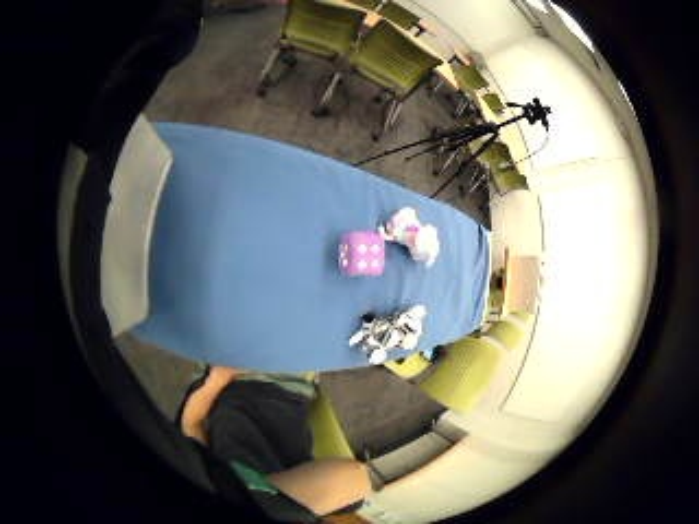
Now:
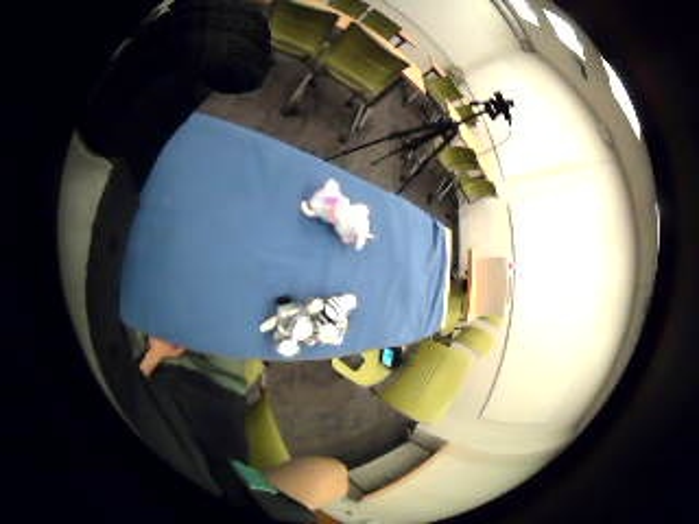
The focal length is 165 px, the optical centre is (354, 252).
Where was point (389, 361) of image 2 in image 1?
[429, 354]
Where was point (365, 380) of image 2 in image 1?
[406, 373]
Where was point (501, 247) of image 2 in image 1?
[532, 243]
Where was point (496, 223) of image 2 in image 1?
[527, 216]
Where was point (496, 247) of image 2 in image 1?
[528, 243]
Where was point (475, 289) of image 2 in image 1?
[509, 287]
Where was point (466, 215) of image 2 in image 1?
[497, 207]
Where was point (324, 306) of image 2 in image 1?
[406, 319]
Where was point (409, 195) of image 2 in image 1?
[446, 193]
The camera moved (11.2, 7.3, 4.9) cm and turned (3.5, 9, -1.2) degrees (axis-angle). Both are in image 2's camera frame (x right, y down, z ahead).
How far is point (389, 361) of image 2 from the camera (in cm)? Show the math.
Same point in image 1: (429, 354)
Lens distortion: too large to triangulate
Depth by eye ≈ 83.3 cm
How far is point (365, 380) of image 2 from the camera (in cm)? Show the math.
Same point in image 1: (406, 373)
Lens distortion: too large to triangulate
Depth by eye ≈ 77.3 cm
